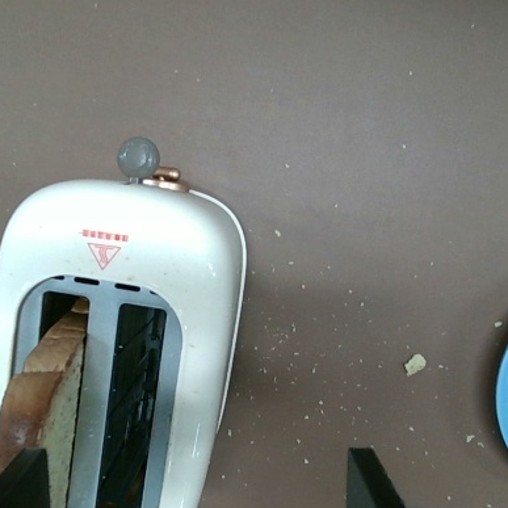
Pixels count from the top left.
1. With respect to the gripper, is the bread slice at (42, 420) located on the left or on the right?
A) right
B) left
B)
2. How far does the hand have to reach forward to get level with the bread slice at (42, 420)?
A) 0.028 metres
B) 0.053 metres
B)
